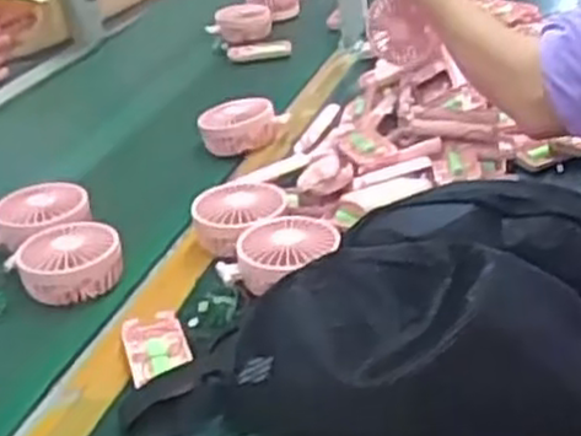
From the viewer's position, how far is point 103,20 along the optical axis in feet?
4.859

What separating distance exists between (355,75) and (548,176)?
345mm

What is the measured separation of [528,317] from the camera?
1.880 feet

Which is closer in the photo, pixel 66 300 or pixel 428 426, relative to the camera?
pixel 428 426

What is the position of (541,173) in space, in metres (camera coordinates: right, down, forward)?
(0.263, -0.047, 0.918)

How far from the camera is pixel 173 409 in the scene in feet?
2.086

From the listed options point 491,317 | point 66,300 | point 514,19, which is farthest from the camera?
point 514,19

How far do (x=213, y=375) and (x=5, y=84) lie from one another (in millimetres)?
776

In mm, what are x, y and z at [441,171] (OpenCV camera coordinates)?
(150, -47, 880)

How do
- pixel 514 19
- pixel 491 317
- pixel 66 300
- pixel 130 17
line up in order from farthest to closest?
1. pixel 130 17
2. pixel 514 19
3. pixel 66 300
4. pixel 491 317

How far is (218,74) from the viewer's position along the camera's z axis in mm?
1278

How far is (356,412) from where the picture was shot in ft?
1.951

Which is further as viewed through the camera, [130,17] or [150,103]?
[130,17]

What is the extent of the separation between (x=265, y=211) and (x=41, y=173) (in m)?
0.465

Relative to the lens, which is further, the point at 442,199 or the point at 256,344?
the point at 442,199

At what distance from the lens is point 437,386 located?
1.889 ft

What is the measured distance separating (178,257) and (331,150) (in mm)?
202

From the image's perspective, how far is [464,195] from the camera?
69.9 centimetres

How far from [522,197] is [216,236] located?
275mm

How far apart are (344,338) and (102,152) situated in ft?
2.263

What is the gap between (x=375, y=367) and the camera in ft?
1.875

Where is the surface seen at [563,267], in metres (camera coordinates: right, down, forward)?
(0.217, 0.039, 0.694)

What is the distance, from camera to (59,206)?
875 millimetres
